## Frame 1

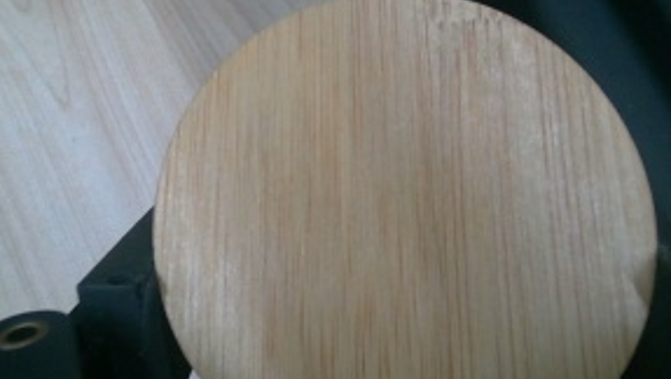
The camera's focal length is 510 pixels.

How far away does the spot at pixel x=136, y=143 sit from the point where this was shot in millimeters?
Around 215 millimeters
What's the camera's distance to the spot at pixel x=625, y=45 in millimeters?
Around 234 millimeters
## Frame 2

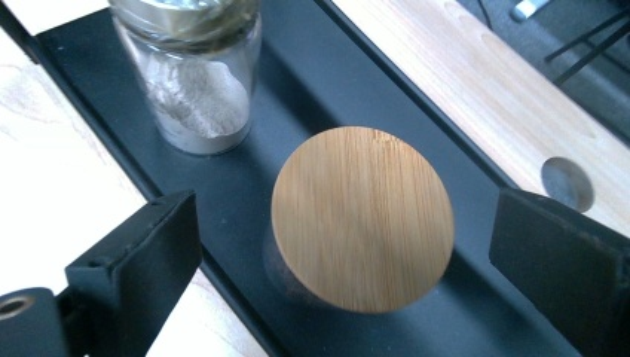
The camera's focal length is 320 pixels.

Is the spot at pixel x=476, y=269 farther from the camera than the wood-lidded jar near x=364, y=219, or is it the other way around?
The spot at pixel x=476, y=269
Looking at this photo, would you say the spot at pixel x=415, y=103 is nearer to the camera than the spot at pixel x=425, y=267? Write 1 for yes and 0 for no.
0
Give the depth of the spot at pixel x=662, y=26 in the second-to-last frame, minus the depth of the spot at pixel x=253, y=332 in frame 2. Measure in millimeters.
74 millimeters
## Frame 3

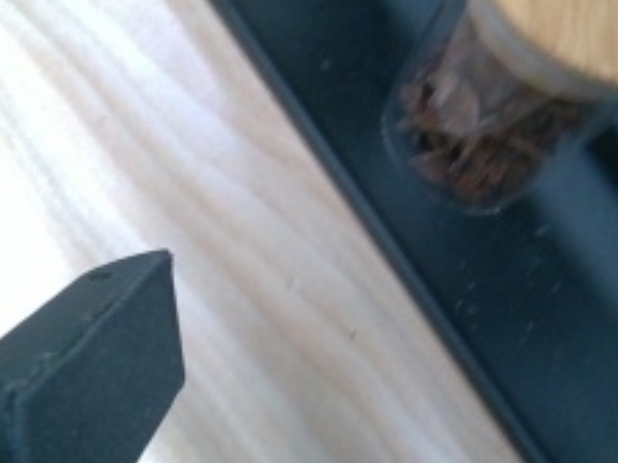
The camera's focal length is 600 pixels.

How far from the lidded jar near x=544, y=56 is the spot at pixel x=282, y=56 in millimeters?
Around 110 millimeters
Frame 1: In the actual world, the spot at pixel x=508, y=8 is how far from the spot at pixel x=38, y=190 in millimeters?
Around 219 millimeters
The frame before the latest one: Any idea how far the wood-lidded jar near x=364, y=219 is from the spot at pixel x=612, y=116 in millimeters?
Around 1607 millimeters
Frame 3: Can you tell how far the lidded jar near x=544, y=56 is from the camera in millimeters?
Around 136 millimeters
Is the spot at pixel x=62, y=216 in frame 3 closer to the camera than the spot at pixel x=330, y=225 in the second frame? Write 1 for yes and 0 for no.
0
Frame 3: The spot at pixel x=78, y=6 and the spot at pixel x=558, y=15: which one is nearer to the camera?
The spot at pixel x=558, y=15
